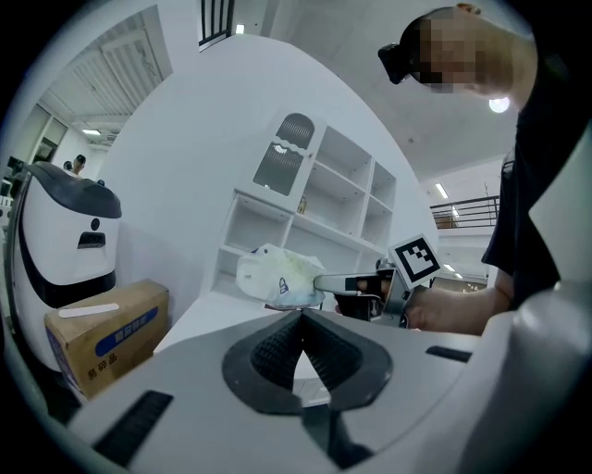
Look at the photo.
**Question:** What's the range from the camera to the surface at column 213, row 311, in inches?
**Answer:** Somewhere near 18.6 inches.

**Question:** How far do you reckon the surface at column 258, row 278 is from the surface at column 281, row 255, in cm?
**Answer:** About 4.9 centimeters.

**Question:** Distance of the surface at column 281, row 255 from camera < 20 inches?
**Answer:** yes

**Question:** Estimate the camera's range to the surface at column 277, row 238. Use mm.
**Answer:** Close to 800 millimeters.

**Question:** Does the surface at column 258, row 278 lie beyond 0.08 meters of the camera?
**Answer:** yes

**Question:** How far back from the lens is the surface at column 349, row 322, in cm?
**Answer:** Close to 8.2 centimeters.

